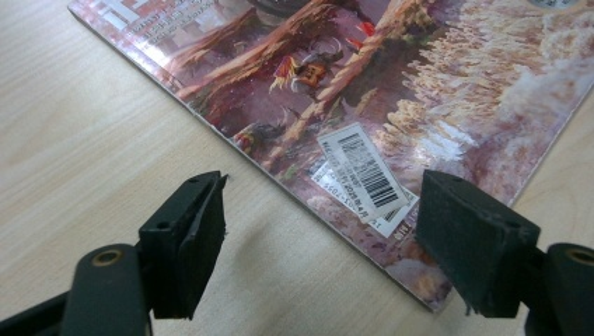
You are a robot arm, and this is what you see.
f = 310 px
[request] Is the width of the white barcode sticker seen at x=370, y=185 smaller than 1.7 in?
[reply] yes
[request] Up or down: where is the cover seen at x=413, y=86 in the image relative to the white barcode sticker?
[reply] up
